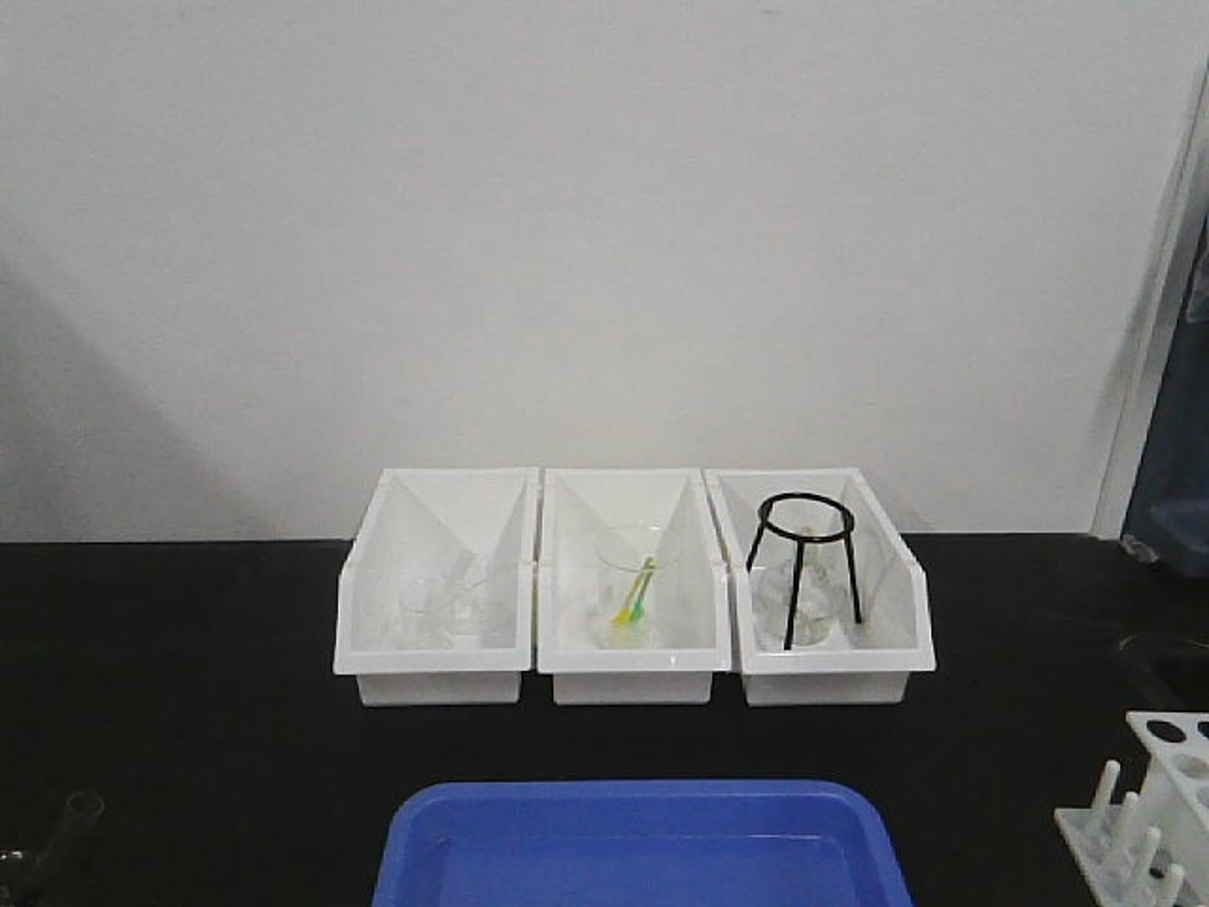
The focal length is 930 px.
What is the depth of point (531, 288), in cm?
90.3
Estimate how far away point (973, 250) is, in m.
0.906
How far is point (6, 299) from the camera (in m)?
0.891
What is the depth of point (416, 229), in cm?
87.8
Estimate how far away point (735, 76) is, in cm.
83.2
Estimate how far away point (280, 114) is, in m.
0.838
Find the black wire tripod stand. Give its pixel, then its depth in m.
(786, 496), 0.915 m
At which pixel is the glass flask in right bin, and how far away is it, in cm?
(820, 615), 85.0 cm
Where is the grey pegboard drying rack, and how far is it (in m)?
(1170, 514), 0.967 m
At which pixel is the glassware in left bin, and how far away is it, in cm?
(433, 611), 87.6 cm
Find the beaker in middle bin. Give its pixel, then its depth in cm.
(628, 573), 93.7 cm
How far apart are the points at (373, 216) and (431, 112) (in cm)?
11.1
